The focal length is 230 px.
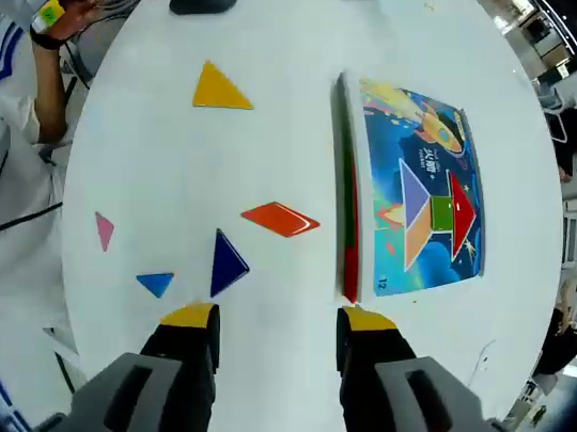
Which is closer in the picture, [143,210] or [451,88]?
[143,210]

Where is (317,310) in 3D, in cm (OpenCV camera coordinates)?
(2.6, 8.2, 18.1)

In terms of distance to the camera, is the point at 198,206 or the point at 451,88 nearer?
the point at 198,206

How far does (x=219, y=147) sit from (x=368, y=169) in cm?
12.4

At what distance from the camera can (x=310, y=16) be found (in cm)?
20.0

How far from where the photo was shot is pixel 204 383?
0.212 ft

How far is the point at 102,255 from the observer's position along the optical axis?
0.158 meters

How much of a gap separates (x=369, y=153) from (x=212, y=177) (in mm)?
130

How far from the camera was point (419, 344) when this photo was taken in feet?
0.632

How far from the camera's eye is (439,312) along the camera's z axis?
198 millimetres

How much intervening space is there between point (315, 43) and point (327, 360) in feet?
1.082

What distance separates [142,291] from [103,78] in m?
0.253

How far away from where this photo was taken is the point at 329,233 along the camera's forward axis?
186 millimetres

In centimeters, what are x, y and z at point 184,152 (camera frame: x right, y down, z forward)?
(-9.0, -5.5, 17.4)

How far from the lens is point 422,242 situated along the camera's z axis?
170 mm

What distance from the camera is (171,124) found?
0.571 feet

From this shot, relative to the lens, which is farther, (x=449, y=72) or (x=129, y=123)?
(x=449, y=72)

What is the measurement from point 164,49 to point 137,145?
0.410 ft

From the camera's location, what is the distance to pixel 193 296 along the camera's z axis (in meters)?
0.169

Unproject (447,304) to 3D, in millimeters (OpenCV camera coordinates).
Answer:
(185, 106, 200)

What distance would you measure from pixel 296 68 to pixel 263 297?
217 mm
